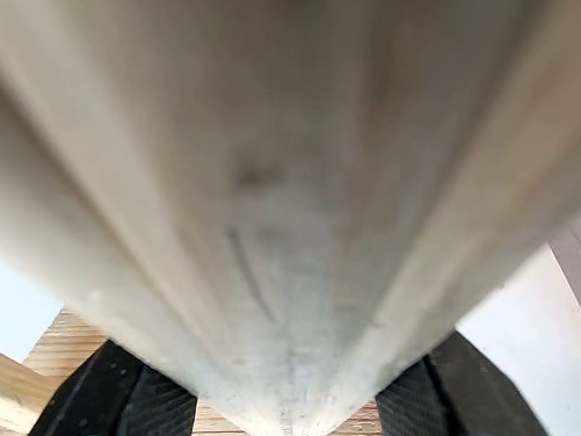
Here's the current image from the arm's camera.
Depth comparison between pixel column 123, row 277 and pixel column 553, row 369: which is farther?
Pixel column 553, row 369.
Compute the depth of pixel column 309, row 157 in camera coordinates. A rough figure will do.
4 cm.
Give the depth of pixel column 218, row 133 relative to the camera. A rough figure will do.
4 cm.
